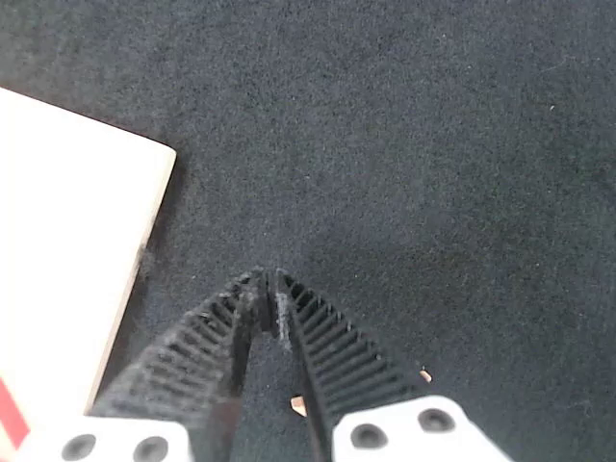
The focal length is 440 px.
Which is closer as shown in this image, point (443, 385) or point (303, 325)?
point (303, 325)

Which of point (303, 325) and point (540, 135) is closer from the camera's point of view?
point (303, 325)

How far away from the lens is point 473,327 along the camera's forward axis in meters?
0.16

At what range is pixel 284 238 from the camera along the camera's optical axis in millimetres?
151

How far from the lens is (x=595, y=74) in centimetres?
16.4

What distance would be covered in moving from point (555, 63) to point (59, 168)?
17.9 cm

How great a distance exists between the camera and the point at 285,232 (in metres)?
0.15

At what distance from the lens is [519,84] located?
0.16 meters

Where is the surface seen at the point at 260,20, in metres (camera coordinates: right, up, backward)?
(-0.015, 0.071, -0.152)

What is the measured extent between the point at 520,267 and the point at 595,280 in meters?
0.03

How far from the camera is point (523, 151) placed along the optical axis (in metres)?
0.16

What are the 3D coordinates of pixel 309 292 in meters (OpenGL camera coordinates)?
(0.002, -0.018, -0.118)

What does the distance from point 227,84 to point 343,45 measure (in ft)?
0.14

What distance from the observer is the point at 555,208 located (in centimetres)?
16.1

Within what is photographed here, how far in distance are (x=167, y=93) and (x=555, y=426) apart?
0.18m

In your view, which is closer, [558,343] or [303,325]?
[303,325]

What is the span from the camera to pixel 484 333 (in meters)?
0.16
